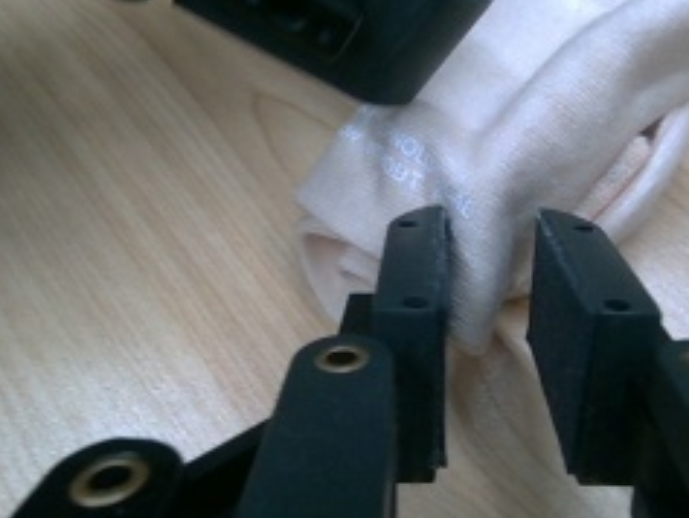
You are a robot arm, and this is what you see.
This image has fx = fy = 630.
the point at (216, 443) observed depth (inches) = 4.7
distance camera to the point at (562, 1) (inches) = 4.3
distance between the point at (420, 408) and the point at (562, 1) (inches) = 3.2
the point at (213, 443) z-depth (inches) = 4.7
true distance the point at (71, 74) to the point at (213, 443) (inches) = 4.3
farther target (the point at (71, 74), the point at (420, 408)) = point at (71, 74)
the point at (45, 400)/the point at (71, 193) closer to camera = point at (45, 400)
